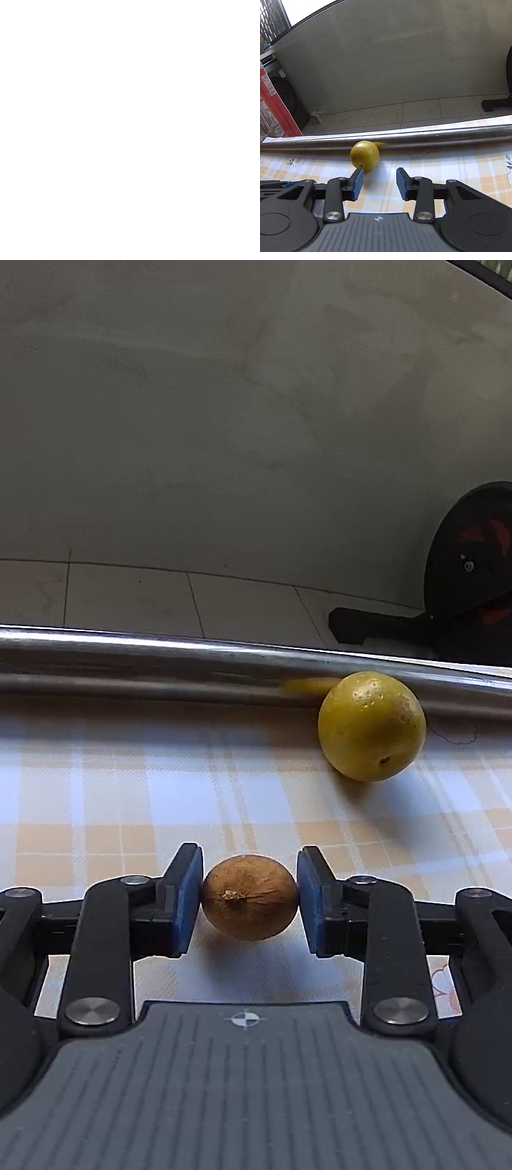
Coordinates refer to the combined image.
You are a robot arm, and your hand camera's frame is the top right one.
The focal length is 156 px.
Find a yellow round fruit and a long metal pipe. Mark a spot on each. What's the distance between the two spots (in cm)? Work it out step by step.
Yellow round fruit: at (364, 155), depth ~ 22.7 cm
Long metal pipe: at (421, 135), depth ~ 23.7 cm
Offset in the image plane ~ 9.2 cm
Depth offset = 23.7 - 22.7 = 1.0 cm
Distance = sqrt(offset in the image plane**2 + depth offset**2) = sqrt(9.2**2 + 1.0**2) = 9.3 cm
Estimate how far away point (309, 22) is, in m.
0.964
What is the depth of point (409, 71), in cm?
111.7
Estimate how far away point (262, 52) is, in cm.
109.8
